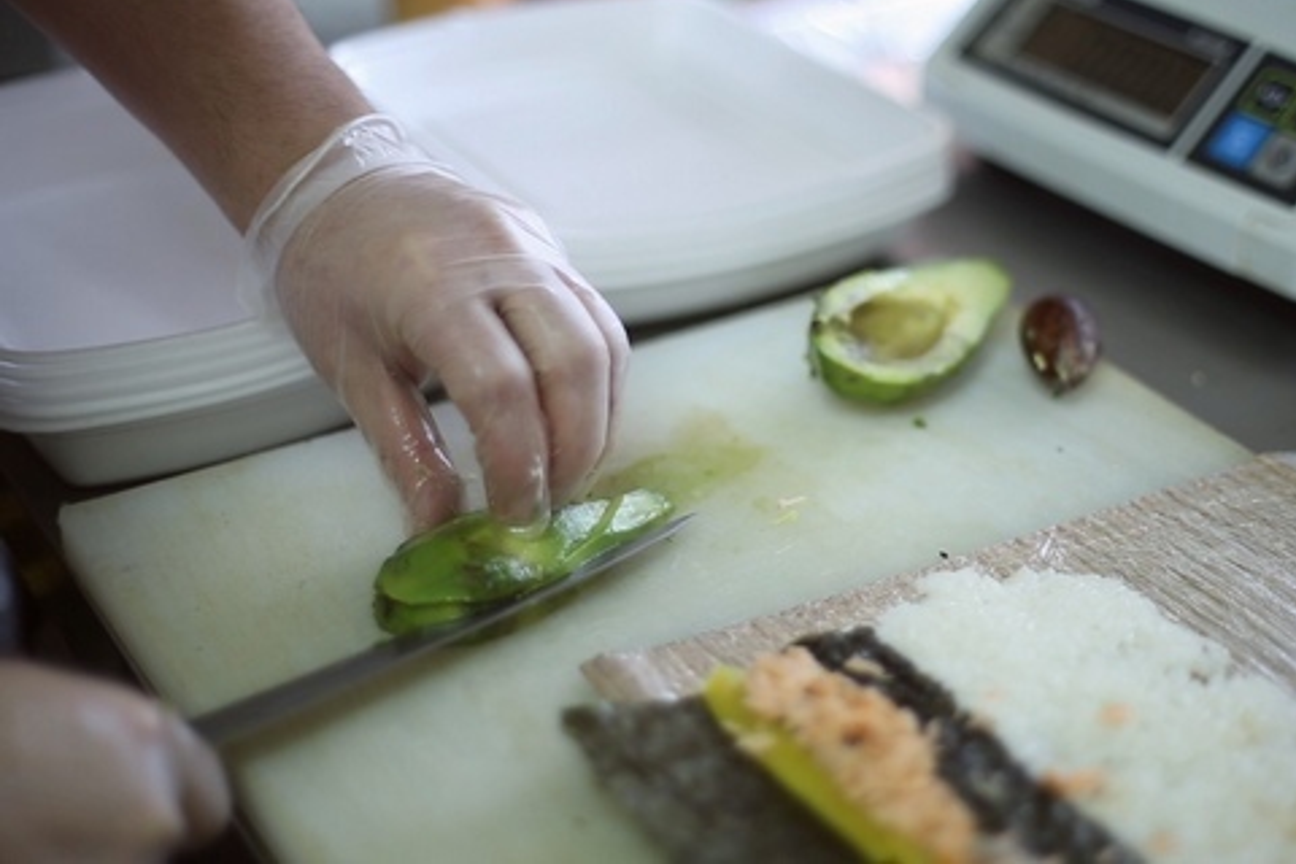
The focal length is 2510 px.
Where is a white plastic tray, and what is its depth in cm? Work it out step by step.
Position in the image: (662, 139)
Edges: (333, 52), (943, 198)
Apparent size = √((943 − 333)² + (198 − 52)²) = 627 px
Actual size ≈ 28.6 cm
Distance from the camera = focal length × actual size / apparent size = 2510 × 28.6 / 627 = 114.5 cm
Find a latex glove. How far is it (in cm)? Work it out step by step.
Position in the image: (444, 317)
Edges: (303, 160), (584, 479)
Apparent size = √((584 − 303)² + (479 − 160)²) = 425 px
Actual size ≈ 15.3 cm
Distance from the camera = focal length × actual size / apparent size = 2510 × 15.3 / 425 = 90.4 cm
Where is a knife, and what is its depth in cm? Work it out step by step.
Position in the image: (395, 652)
Edges: (201, 733), (687, 517)
Apparent size = √((687 − 201)² + (733 − 517)²) = 532 px
Actual size ≈ 17.4 cm
Distance from the camera = focal length × actual size / apparent size = 2510 × 17.4 / 532 = 82.1 cm
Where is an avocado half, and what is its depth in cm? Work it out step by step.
Position in the image: (903, 328)
Edges: (814, 363), (1011, 282)
Apparent size = √((1011 − 814)² + (363 − 282)²) = 213 px
Actual size ≈ 8.7 cm
Distance from the camera = focal length × actual size / apparent size = 2510 × 8.7 / 213 = 102.5 cm
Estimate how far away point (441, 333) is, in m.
0.88
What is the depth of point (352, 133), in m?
0.96
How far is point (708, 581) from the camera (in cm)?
90.5
